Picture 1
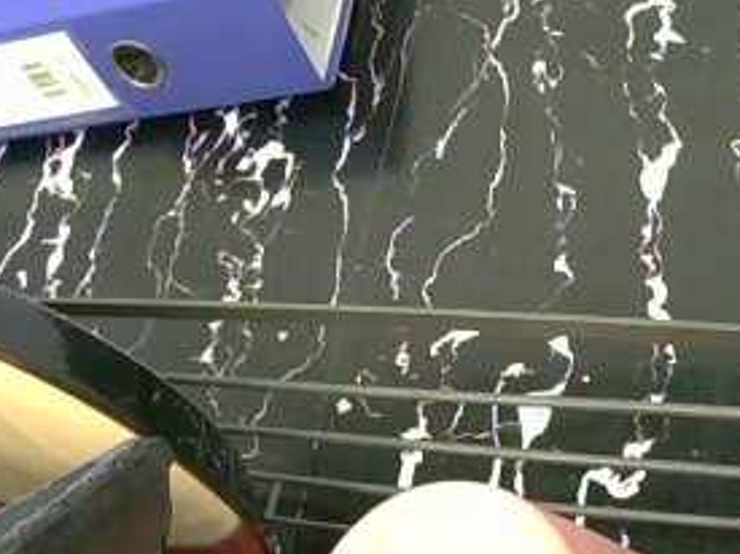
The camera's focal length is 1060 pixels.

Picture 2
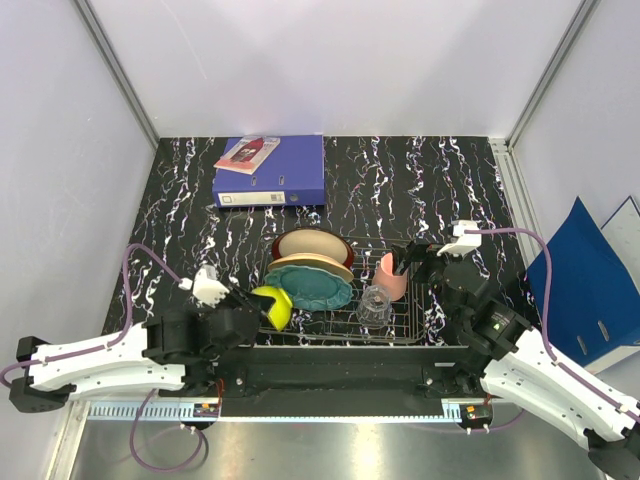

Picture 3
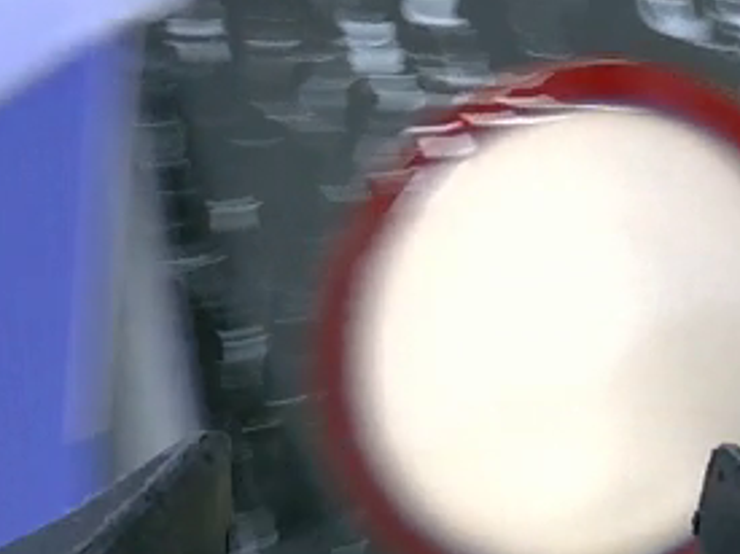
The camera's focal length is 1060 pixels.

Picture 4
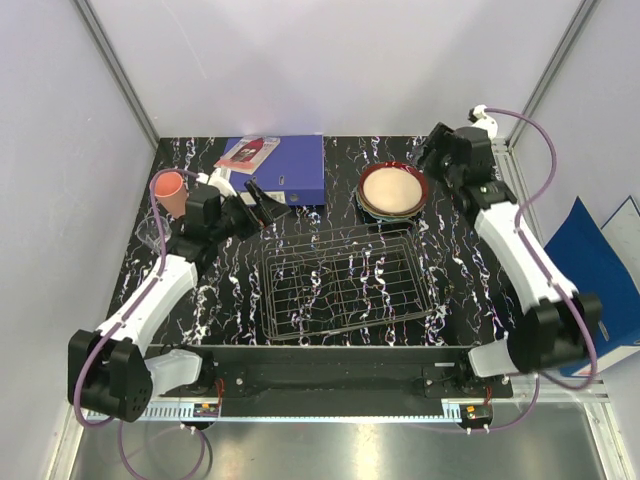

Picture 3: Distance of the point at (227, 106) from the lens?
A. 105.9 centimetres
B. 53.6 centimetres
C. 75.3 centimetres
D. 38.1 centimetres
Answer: B. 53.6 centimetres
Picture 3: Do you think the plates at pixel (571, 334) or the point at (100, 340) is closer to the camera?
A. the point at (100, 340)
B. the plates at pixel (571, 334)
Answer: B. the plates at pixel (571, 334)
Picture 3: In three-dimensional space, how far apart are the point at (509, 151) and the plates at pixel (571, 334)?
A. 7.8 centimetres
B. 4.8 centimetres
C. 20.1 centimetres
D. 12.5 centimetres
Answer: A. 7.8 centimetres
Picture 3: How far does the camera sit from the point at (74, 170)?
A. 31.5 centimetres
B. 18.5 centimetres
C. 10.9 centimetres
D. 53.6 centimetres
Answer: D. 53.6 centimetres
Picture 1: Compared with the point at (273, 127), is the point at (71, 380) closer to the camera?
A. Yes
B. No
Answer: A. Yes
